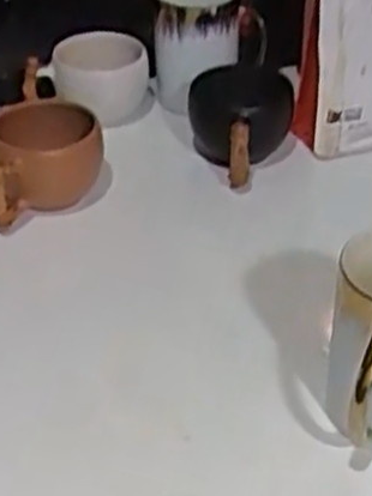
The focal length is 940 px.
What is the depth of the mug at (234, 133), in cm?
74.4
